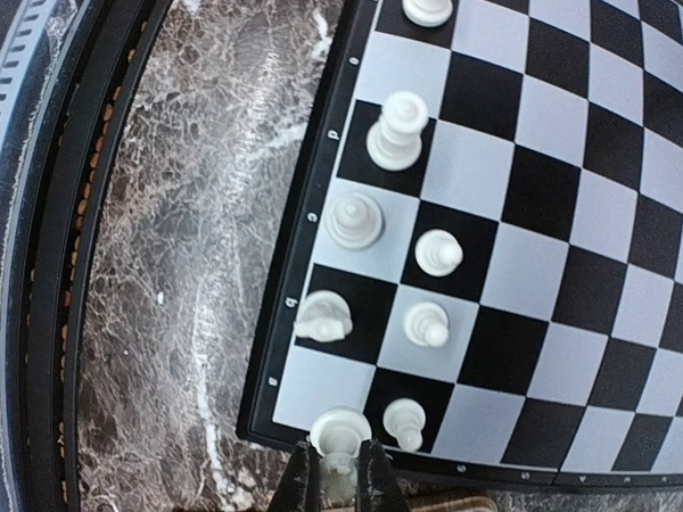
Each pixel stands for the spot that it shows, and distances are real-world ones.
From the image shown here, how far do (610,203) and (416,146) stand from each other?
0.087m

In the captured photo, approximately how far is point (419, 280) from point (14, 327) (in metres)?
0.214

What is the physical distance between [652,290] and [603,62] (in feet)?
0.342

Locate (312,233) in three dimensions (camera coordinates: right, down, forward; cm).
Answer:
(-1.0, -0.8, 14.0)

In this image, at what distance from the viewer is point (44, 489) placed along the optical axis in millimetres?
164

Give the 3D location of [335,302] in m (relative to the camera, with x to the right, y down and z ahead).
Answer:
(-0.002, 0.016, 0.134)

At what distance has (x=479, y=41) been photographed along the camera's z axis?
0.136 metres

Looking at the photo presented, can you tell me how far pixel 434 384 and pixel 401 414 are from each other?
0.058ft

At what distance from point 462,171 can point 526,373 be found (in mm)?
82

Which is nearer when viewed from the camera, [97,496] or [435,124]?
[435,124]

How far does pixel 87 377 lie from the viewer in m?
0.161

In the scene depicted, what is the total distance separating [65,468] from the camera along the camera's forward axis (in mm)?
163

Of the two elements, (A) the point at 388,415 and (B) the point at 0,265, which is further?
(B) the point at 0,265

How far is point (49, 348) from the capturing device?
6.37 inches

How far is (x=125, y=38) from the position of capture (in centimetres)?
15.8

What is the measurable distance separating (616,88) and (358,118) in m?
0.119

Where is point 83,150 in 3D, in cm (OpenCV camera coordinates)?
(-12.8, -5.3, 16.0)

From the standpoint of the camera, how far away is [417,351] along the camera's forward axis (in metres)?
0.139

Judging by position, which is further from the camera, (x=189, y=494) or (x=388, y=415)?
(x=189, y=494)

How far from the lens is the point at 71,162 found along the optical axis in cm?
16.0

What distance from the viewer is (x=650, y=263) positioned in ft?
0.440
